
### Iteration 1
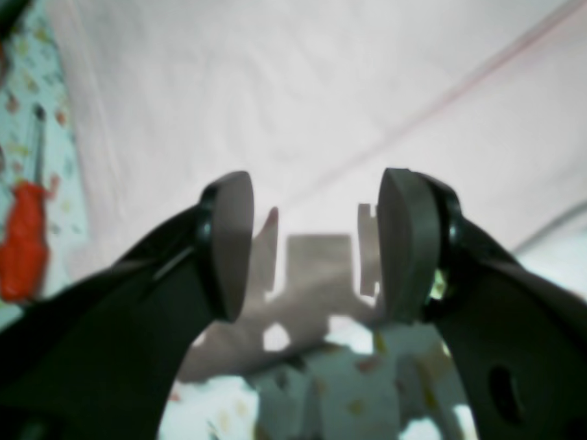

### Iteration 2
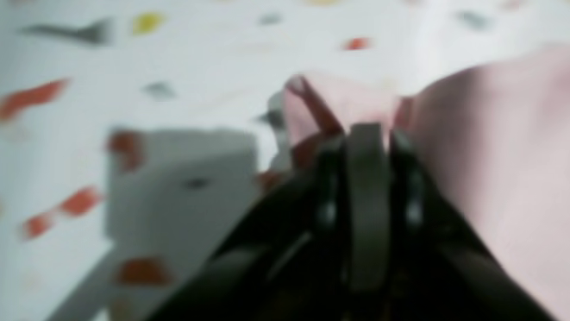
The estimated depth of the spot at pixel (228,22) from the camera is 15 cm.
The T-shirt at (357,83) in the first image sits 20 cm from the camera.
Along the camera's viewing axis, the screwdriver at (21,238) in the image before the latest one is 24 cm out.
